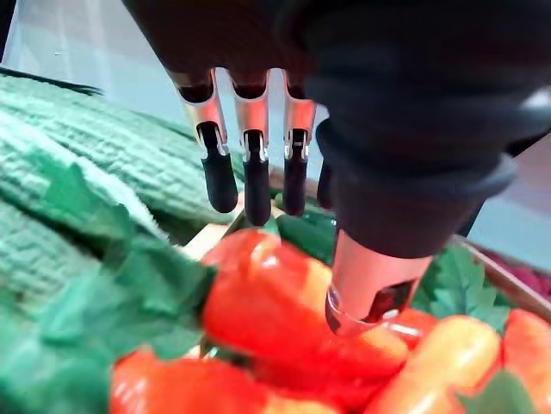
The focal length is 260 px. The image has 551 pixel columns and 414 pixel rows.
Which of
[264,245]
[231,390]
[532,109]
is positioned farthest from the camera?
[264,245]

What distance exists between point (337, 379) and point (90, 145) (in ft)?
0.827

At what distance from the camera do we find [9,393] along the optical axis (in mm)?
85

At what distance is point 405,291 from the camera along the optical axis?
76 mm

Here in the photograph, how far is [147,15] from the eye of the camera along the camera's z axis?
0.214 feet

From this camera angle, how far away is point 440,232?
0.061 meters

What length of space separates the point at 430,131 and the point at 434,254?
35mm

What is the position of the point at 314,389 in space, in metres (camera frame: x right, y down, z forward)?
(0.015, 0.083, 0.125)

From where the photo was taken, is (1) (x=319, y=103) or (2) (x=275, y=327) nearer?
(1) (x=319, y=103)

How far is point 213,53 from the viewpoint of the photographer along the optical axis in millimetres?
73

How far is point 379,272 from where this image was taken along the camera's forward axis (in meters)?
0.071

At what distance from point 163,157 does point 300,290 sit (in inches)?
6.89

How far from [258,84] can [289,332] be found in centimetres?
11.3

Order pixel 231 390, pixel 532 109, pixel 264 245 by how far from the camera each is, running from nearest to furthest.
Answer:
1. pixel 532 109
2. pixel 231 390
3. pixel 264 245

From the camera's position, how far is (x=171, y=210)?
0.698ft

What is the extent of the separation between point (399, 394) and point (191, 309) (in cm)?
10.8

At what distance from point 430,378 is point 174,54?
0.172 m

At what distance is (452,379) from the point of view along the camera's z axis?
128mm

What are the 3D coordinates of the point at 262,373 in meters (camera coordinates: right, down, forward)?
(-0.010, 0.075, 0.124)

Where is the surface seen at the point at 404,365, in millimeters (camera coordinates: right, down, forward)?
(63, 78, 136)

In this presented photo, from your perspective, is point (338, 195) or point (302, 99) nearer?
point (338, 195)

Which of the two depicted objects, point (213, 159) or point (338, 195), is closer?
point (338, 195)

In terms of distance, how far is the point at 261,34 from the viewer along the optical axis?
0.204ft
